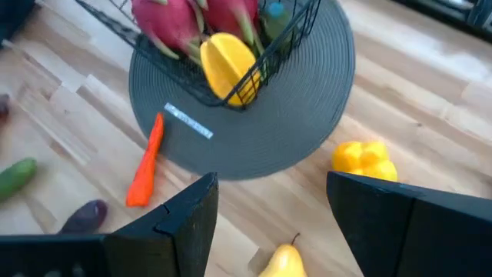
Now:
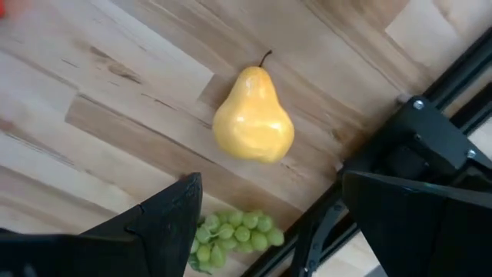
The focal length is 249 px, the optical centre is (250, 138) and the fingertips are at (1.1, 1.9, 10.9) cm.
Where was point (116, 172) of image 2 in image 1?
out of view
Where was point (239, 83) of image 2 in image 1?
[275, 256]
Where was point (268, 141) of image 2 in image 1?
out of view
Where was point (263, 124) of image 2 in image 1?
out of view
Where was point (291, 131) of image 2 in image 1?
out of view
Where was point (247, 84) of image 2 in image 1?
[280, 258]
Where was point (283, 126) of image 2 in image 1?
out of view
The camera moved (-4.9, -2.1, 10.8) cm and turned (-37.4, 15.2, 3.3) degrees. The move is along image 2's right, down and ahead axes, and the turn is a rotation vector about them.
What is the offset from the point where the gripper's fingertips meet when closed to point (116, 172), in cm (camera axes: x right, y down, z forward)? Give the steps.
In image 1: out of view, so can't triangulate
Depth ≈ 29.1 cm
Right of the camera = (x - centre x) · depth / focal length = (116 - 250) · 29.1 / 249 = -15.7 cm
Down from the camera = (y - centre y) · depth / focal length = (172 - 138) · 29.1 / 249 = 4.0 cm
Offset = (right, down, depth) - fingertips = (-15.7, 4.0, 29.1) - (1.1, 1.9, 10.9) = (-16.8, 2.1, 18.2) cm
Between the fingers? no
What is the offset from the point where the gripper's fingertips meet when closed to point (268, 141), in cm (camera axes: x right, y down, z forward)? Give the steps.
In image 1: out of view, so can't triangulate
Depth ≈ 21.6 cm
Right of the camera = (x - centre x) · depth / focal length = (268 - 250) · 21.6 / 249 = 1.6 cm
Down from the camera = (y - centre y) · depth / focal length = (141 - 138) · 21.6 / 249 = 0.3 cm
Offset = (right, down, depth) - fingertips = (1.6, 0.3, 21.6) - (1.1, 1.9, 10.9) = (0.5, -1.6, 10.7) cm
Between the fingers? no
